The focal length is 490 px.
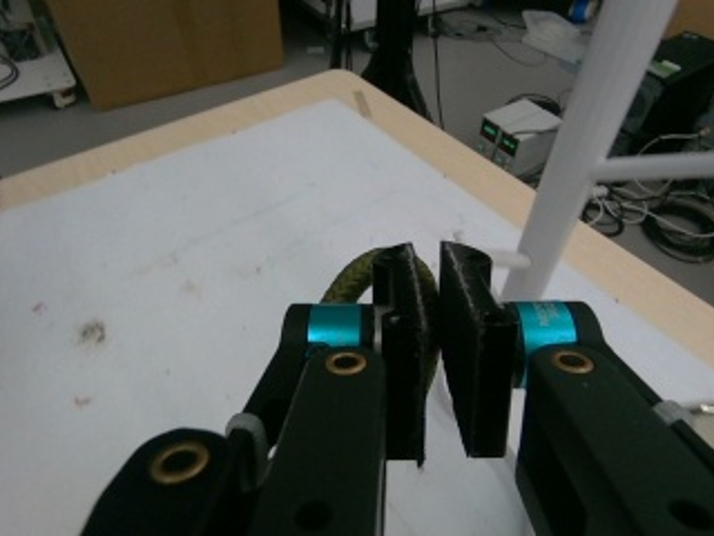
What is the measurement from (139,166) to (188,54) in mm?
1560

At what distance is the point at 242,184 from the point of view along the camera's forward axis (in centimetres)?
47.0

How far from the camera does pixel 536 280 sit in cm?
22.7

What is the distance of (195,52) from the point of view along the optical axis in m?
1.826

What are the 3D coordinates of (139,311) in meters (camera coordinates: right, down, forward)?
(-0.162, 0.033, 0.367)

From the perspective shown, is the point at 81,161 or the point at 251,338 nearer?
the point at 251,338

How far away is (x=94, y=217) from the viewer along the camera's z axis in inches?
17.21

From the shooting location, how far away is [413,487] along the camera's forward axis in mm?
278

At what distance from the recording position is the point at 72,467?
28.8 centimetres

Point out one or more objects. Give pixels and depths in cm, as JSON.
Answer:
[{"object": "side peg", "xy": [674, 166], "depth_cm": 15.1}]

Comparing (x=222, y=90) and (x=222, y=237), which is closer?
(x=222, y=237)

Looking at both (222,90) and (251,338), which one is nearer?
(251,338)

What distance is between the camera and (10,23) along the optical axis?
1.851 meters

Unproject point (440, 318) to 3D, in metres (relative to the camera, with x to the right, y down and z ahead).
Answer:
(0.017, 0.010, 0.096)

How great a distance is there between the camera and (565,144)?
17.8 cm

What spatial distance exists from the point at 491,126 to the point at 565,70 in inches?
32.93

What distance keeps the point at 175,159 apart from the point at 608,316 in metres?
0.425

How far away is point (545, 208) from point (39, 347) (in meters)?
0.344
